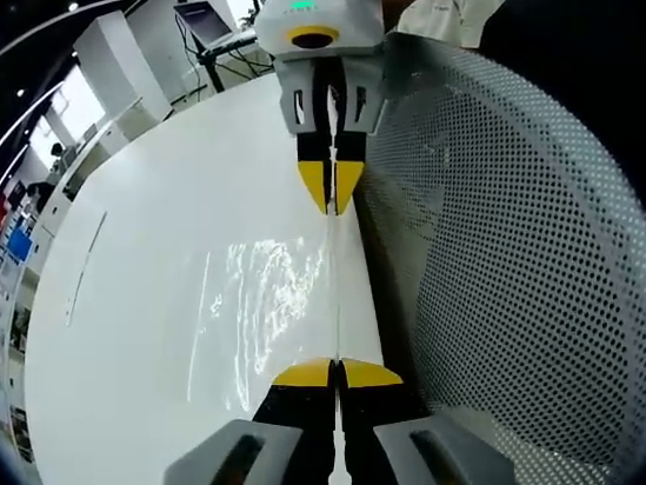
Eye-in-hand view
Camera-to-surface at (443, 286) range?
approx. 6.5 inches
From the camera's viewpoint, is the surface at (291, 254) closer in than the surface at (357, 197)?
yes
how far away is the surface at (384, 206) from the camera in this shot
approx. 9.4 inches
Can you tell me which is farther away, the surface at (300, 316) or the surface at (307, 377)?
the surface at (300, 316)
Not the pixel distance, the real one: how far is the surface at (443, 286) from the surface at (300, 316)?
approx. 4.6 inches
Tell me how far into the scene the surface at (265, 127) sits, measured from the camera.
approx. 16.2 inches
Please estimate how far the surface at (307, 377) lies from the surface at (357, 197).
approx. 8.8 inches
